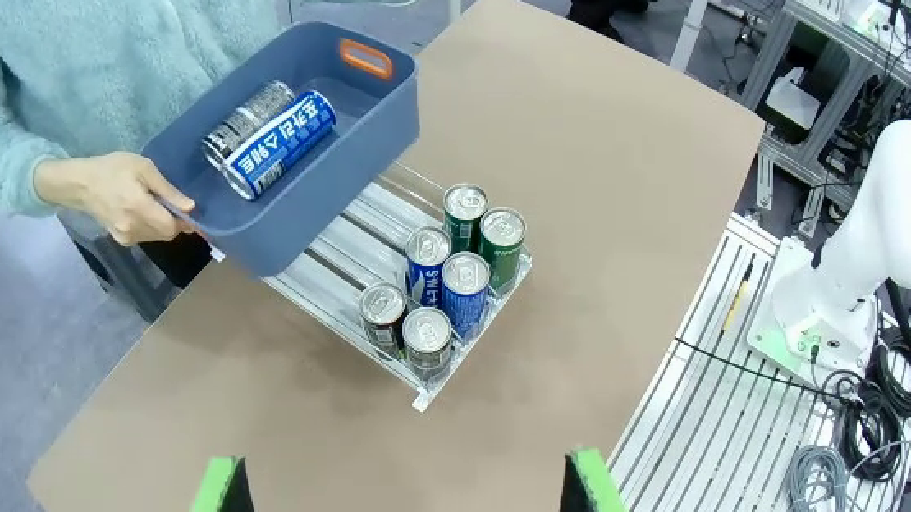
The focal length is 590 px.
Prompt: If a waterline drawn on the image rose steadily from its bottom edge, which of the blue can at pixel <304, 123> or the dark can at pixel <501, 230> would it reach last?
(A) the dark can
(B) the blue can
Response: B

Prompt: Which side of the blue can at pixel <304, 123> needs a block so the dark can at pixel <501, 230> can't slide sideways into it, right or left, from the camera's view?
(A) left
(B) right
Response: B

Prompt: Placing cropped thumbnails of the blue can at pixel <304, 123> and the dark can at pixel <501, 230> side by side in their original left-to-right order, which would be at the right end, the dark can at pixel <501, 230> or the blue can at pixel <304, 123>?
(A) the dark can
(B) the blue can
Response: A

